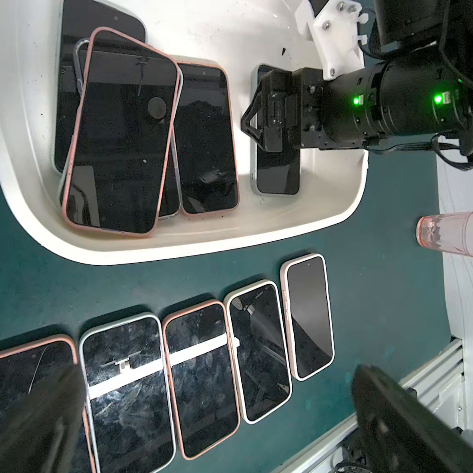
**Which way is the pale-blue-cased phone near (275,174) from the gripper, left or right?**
right

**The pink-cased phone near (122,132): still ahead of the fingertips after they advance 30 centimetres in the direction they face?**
no

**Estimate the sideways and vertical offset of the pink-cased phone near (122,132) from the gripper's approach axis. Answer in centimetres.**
7.6 centimetres left, then 4.8 centimetres up

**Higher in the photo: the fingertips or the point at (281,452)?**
the fingertips

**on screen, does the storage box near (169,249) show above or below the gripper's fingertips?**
above

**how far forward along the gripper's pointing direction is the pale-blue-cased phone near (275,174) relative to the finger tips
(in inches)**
roughly 10.9 inches

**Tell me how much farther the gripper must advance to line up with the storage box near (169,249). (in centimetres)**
roughly 11.7 centimetres

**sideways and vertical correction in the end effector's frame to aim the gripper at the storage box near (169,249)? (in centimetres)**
3.8 centimetres left, then 2.3 centimetres down

